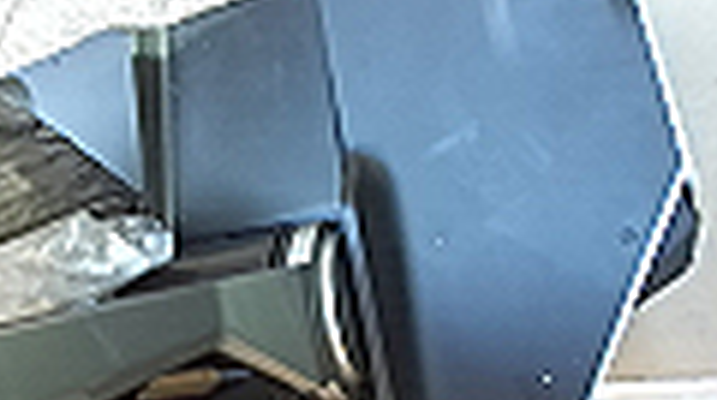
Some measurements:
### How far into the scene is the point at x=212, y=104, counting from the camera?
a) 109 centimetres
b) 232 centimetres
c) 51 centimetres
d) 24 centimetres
c) 51 centimetres

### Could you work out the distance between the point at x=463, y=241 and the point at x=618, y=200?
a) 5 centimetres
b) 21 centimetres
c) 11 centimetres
c) 11 centimetres

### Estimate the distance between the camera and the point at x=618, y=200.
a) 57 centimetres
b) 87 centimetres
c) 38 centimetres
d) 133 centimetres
c) 38 centimetres

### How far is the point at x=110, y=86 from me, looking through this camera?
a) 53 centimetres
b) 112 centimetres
a) 53 centimetres

